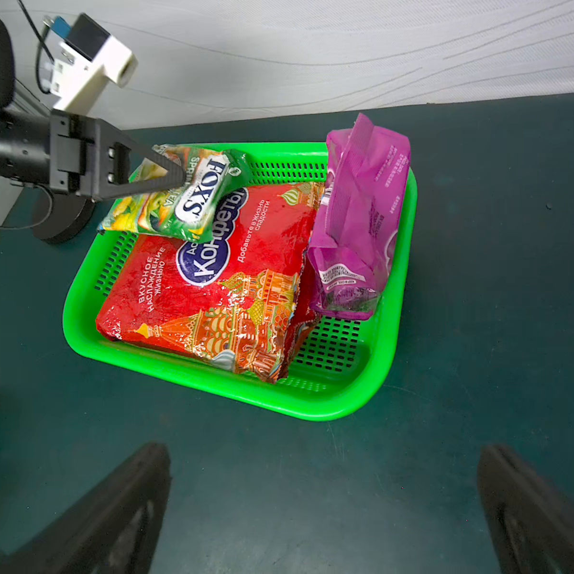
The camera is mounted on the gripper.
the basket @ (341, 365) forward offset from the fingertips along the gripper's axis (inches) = 9.0
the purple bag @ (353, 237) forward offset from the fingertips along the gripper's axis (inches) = 7.2
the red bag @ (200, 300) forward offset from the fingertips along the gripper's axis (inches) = 9.3
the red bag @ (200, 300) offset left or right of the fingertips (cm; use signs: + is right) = -12.5
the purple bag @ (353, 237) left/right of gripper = right
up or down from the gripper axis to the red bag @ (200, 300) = down
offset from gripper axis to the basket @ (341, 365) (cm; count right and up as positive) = [+2.8, -15.9]
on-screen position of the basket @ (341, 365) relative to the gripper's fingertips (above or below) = above
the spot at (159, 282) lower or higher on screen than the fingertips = higher
